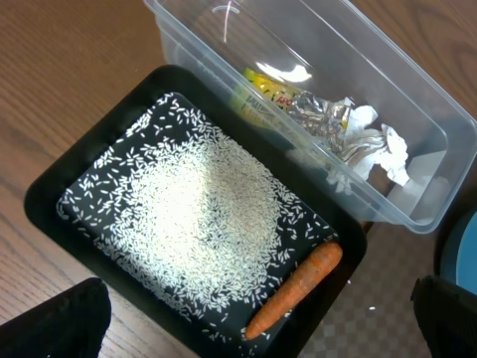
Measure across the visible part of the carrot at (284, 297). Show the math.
Real size ≈ 12.8 cm
Endpoints: (245, 337), (338, 244)
Apparent size = √((338 − 245)² + (337 − 244)²) = 132 px
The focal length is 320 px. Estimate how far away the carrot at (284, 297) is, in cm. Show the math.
Distance = focal length × real size ÷ apparent size = 320 × 12.8 ÷ 132 = 31.0 cm
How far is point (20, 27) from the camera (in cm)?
31.0
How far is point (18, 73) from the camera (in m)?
0.304
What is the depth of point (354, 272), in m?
0.355
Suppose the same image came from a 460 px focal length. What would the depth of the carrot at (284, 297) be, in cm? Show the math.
Distance = focal length × real size ÷ apparent size = 460 × 12.8 ÷ 132 = 44.6 cm
